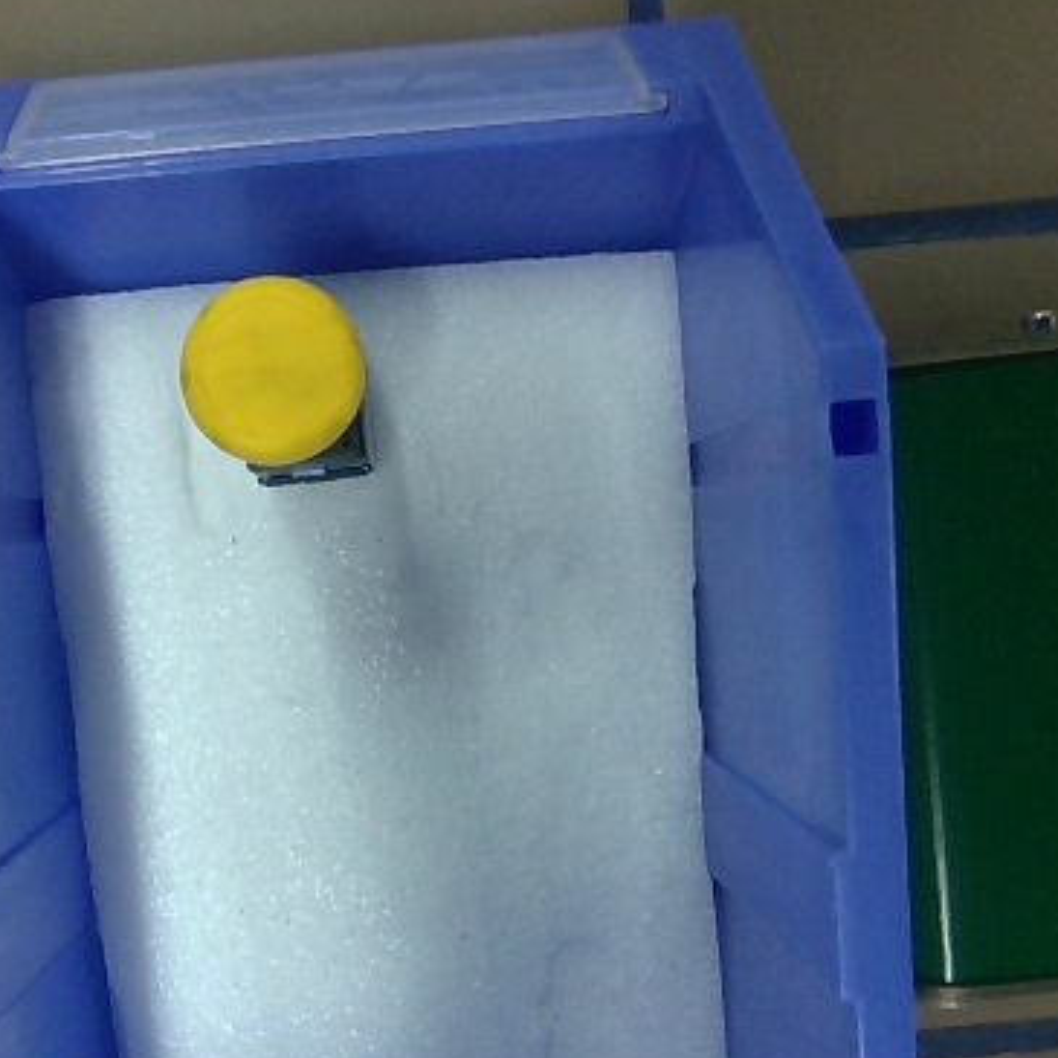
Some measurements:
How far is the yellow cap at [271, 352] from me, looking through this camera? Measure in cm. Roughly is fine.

27

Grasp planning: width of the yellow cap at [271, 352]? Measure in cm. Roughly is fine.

4

